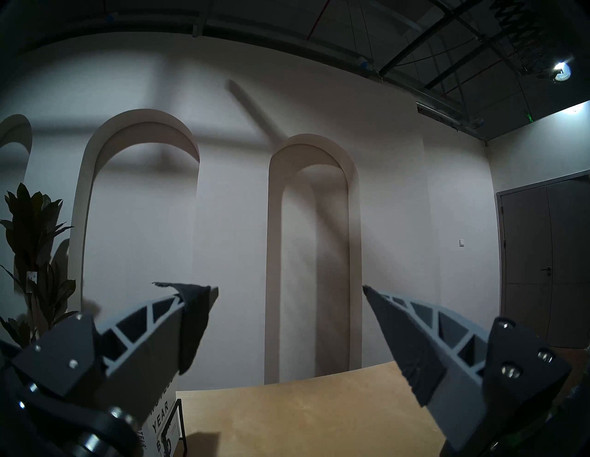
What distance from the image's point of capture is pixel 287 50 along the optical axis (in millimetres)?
1870

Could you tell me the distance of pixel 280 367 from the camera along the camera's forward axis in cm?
167.8

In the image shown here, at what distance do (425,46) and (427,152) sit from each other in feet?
6.887

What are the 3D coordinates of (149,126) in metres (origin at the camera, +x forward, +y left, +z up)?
(1.585, 1.101, 0.795)

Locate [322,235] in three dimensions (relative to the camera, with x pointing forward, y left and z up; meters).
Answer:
(1.930, -0.263, -0.060)

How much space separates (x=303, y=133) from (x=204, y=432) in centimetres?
185.9

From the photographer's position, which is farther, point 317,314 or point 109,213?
point 317,314

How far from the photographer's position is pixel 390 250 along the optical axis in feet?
6.246

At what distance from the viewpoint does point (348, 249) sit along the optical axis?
1991 millimetres

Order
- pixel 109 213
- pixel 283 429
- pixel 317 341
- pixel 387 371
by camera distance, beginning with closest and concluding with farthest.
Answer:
pixel 283 429 → pixel 387 371 → pixel 109 213 → pixel 317 341

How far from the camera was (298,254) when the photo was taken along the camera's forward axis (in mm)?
1844

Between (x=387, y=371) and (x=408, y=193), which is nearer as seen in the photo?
(x=387, y=371)

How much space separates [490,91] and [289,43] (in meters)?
4.305

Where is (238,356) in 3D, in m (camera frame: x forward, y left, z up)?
(1.426, 0.353, -0.851)

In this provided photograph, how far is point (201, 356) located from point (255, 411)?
3.225ft

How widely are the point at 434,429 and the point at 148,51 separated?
8.618ft

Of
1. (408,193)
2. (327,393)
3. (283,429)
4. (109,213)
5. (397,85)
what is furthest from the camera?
(397,85)

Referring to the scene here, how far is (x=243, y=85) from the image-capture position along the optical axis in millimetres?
1671

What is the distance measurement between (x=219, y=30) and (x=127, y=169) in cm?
141.0

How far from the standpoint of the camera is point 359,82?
2064 millimetres

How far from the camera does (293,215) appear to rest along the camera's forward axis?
6.140ft

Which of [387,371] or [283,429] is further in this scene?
[387,371]

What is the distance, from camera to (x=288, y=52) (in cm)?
188.7
